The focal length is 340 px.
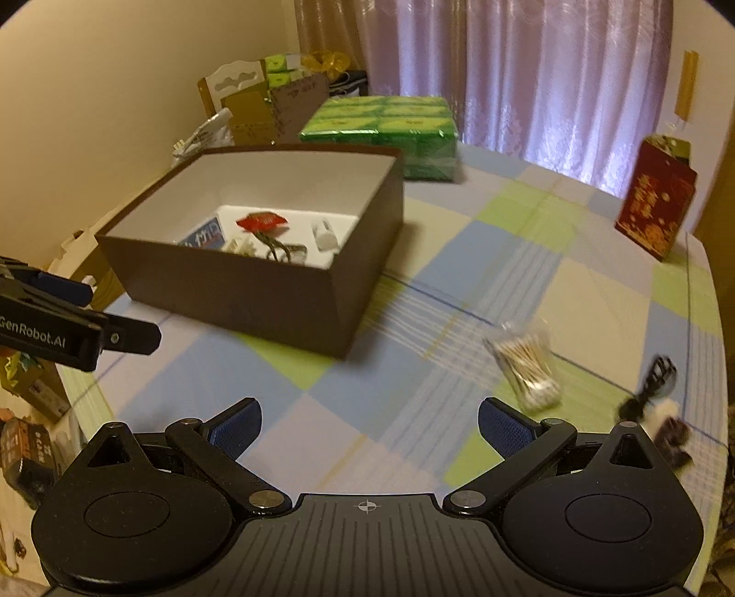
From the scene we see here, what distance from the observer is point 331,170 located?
44.8 cm

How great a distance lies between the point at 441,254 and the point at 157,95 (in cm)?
166.0

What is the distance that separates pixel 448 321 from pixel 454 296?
37 millimetres

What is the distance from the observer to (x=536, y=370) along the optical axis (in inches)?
11.23

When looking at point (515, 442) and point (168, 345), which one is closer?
point (515, 442)

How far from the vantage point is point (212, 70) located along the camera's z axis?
1.32 metres

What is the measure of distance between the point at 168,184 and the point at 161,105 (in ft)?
4.42

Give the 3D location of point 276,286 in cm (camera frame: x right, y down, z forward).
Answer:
(-7.5, -2.7, 28.1)

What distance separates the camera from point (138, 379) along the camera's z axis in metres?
0.33

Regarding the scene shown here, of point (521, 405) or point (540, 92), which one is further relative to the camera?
point (540, 92)

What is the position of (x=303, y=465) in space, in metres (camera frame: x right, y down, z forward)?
(-0.052, 0.123, 0.265)

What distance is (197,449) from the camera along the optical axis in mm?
73

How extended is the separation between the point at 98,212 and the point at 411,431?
176.4cm

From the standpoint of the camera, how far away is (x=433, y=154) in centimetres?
51.7

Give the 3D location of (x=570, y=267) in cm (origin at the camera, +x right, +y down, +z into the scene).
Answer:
(27.6, -6.8, 40.4)

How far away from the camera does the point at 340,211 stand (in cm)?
49.9

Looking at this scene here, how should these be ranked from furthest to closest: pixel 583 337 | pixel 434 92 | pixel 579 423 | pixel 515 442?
pixel 434 92 > pixel 583 337 > pixel 579 423 > pixel 515 442

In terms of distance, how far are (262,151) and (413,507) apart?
0.52 m

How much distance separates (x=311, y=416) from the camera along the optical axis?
0.973 ft

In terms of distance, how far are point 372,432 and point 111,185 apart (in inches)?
68.16

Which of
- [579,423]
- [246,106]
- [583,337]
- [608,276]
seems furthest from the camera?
[246,106]

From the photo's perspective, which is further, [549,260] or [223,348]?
[549,260]

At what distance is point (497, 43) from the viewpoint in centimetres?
102.1
